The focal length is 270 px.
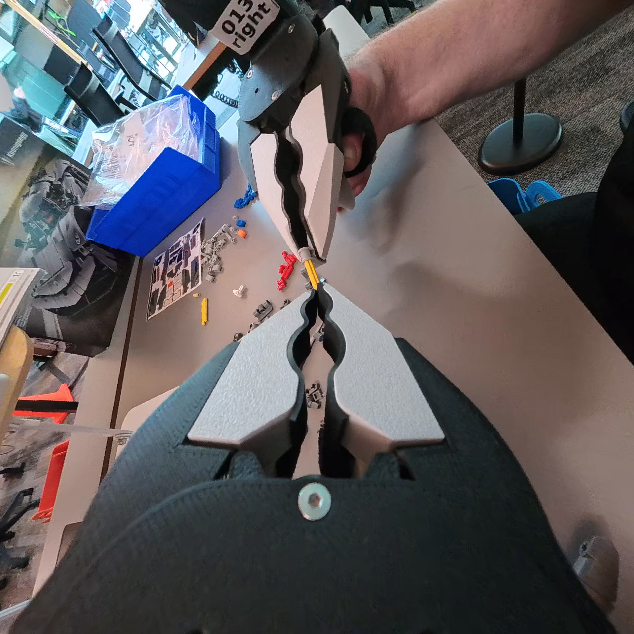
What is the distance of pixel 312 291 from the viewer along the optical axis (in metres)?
0.130

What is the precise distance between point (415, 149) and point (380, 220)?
81 millimetres

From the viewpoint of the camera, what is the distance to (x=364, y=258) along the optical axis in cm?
26.1

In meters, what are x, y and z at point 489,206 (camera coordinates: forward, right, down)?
(0.210, 0.136, -0.087)

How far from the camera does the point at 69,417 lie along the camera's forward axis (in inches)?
96.08

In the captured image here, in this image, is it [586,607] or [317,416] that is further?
[317,416]

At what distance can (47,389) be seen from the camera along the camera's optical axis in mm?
3047

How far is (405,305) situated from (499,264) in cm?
7.1

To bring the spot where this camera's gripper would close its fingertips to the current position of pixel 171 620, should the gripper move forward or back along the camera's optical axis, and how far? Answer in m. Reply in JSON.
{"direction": "back", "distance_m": 0.115}

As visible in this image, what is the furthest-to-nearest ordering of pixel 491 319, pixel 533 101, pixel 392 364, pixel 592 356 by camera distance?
pixel 533 101 > pixel 491 319 > pixel 592 356 > pixel 392 364

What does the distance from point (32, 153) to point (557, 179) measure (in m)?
1.388

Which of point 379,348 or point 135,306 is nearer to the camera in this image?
point 379,348

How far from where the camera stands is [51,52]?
12.618 feet

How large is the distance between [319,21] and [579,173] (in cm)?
110.0

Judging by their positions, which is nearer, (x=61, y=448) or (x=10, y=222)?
(x=10, y=222)

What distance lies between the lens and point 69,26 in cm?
367.3

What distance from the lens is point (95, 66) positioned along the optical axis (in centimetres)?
375.0

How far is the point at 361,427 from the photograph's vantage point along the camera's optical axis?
0.067m

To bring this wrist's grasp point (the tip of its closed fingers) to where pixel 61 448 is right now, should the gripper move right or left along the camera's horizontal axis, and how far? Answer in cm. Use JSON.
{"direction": "left", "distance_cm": 165.4}

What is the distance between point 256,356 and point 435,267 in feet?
0.603

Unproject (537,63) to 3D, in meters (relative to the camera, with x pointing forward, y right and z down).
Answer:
(0.251, 0.207, -0.239)

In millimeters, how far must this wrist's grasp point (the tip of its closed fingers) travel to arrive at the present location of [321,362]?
115

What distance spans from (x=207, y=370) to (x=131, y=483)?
1.29 inches

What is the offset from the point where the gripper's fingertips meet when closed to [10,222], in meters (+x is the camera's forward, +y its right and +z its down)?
(0.311, -0.533, -0.148)

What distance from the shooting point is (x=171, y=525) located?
0.046 meters

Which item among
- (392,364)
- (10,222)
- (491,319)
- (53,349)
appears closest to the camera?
(392,364)

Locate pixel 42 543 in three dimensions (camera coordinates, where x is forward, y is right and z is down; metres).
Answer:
(2.016, -2.083, 1.718)
